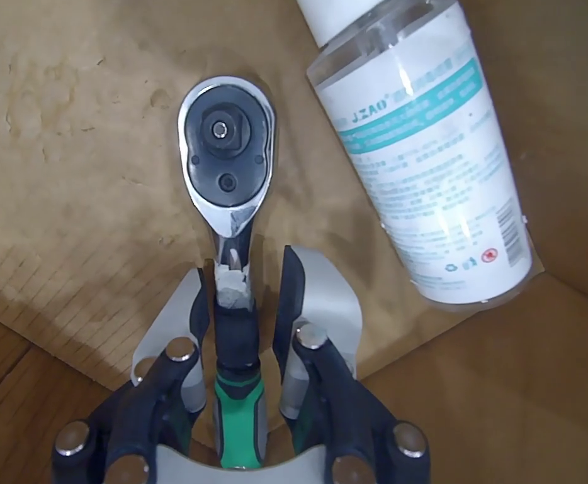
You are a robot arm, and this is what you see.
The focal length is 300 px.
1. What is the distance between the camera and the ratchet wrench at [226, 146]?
89 mm
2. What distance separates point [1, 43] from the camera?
83 mm
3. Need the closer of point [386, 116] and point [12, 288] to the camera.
point [386, 116]
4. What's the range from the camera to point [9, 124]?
93 mm
